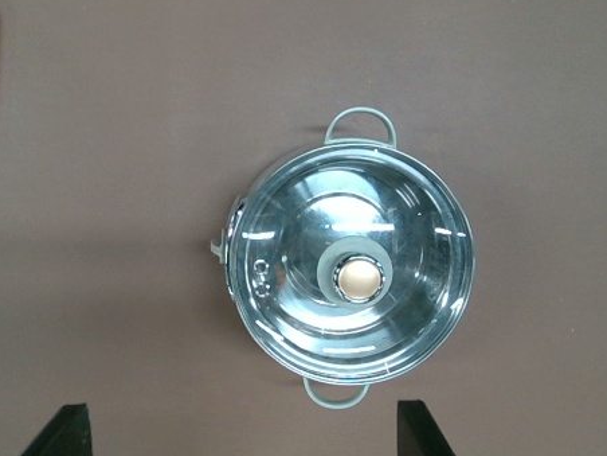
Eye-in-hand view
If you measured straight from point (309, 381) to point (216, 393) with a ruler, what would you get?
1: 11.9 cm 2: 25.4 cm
1
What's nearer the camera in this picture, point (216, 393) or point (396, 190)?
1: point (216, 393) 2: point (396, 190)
2
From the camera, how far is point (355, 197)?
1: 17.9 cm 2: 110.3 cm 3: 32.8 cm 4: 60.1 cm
4
